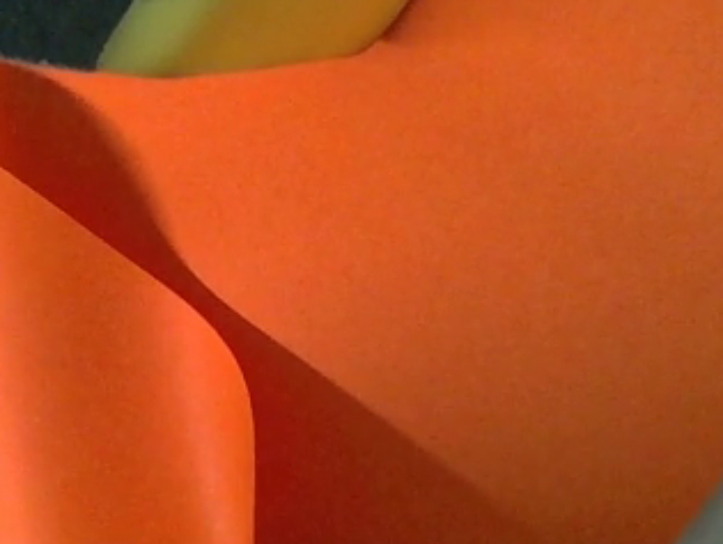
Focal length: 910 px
Query: what depth is the spot at pixel (145, 104) at
Options: 60 mm | 102 mm
Result: 102 mm
Query: how much farther is the spot at pixel (72, 145) compared to the spot at pixel (714, 171)
Options: 23 mm | 212 mm | 102 mm | 49 mm
Result: 23 mm
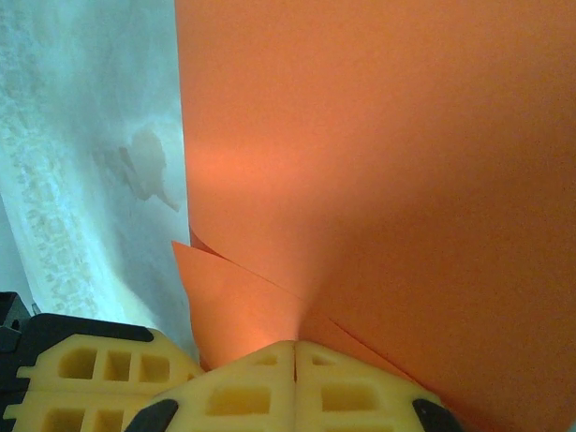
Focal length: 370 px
Query: what depth is the spot at pixel (345, 288) at
Options: 77 mm | 41 mm
Result: 77 mm
Query: how much farther is the spot at pixel (63, 303) compared to the spot at pixel (295, 27)
Options: 109 mm | 181 mm | 302 mm
Result: 302 mm
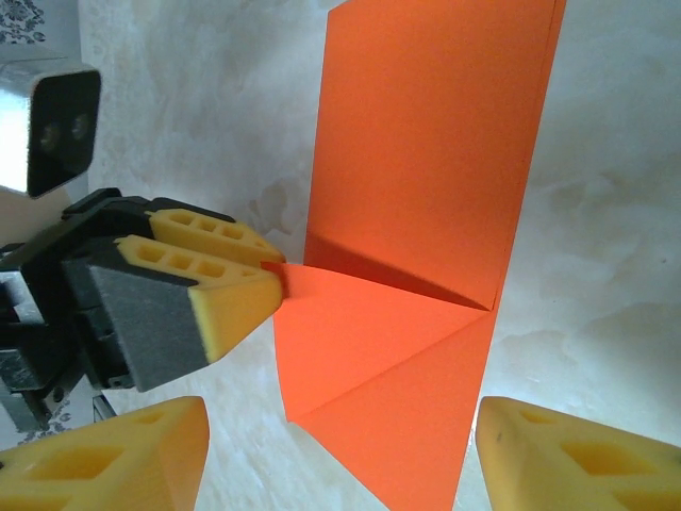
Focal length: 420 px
Query: what depth is the spot at pixel (140, 113) at
Options: 637 mm | 391 mm
Result: 391 mm
Query: how much farther is the spot at pixel (68, 36) compared to the spot at pixel (474, 303)
Options: 216 mm | 514 mm | 333 mm
Result: 514 mm
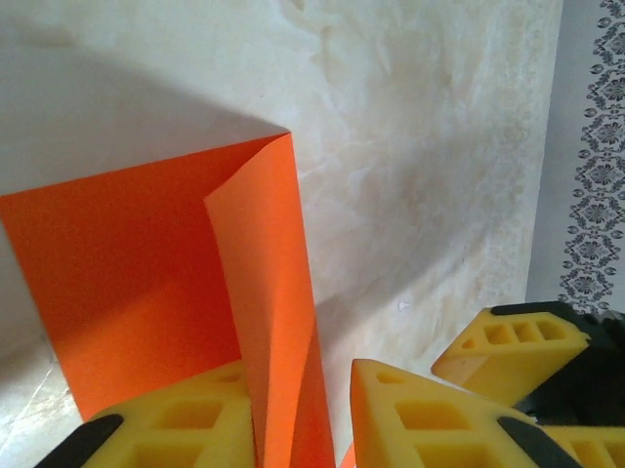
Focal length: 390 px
Query: what depth is the spot at pixel (237, 263) at
Options: 125 mm | 187 mm
Result: 125 mm
